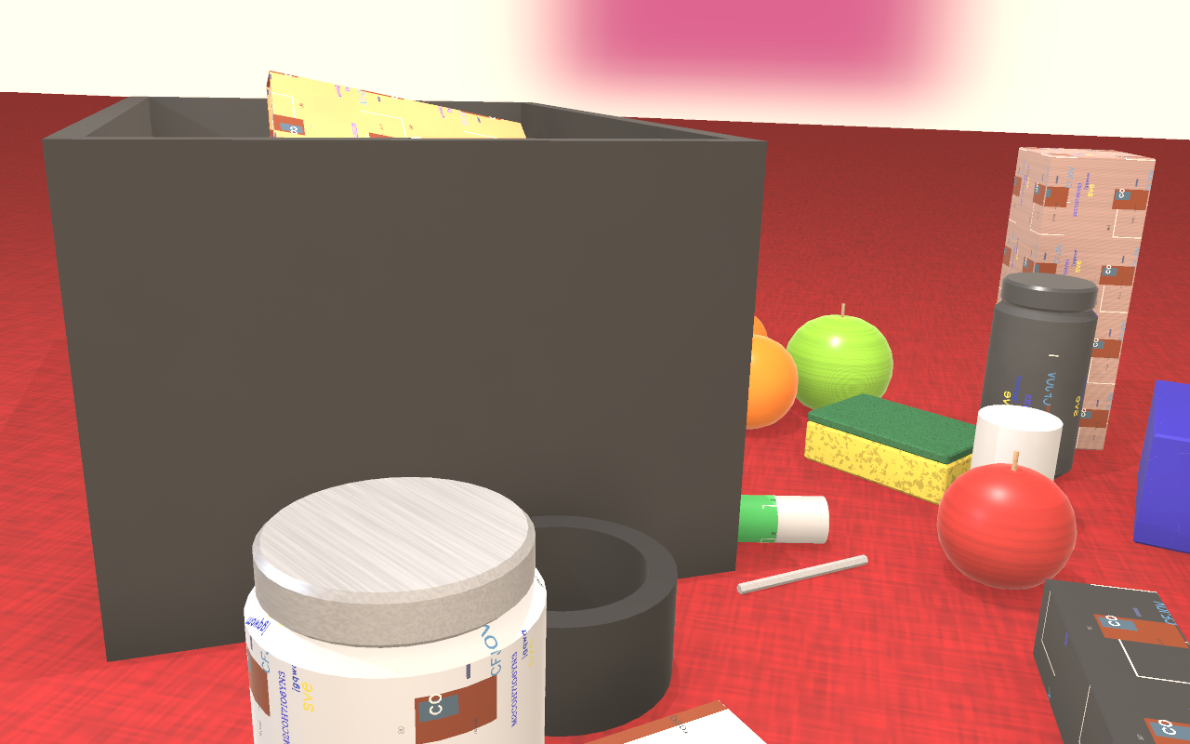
[request] Let me know the depth of pixel (986, 711).
[reply] 42.5 centimeters
[request] Depth difference? the battery located at (783, 519) vs. pixel (440, 183).
[reply] 12.6 centimeters
[request] Pixel (1096, 655) is how far from the camera?
[reply] 39.7 centimeters
[request] Give me the range from the camera to the jar located at (1043, 350).
[reply] 63.9 centimeters
[request] How much distance separates the camera from pixel (479, 210)?
[reply] 44.0 centimeters
[request] In this picture, how far from the camera is pixel (345, 255)?
[reply] 42.7 centimeters
[request] What's the camera's distance to pixel (616, 308)?
[reply] 47.4 centimeters
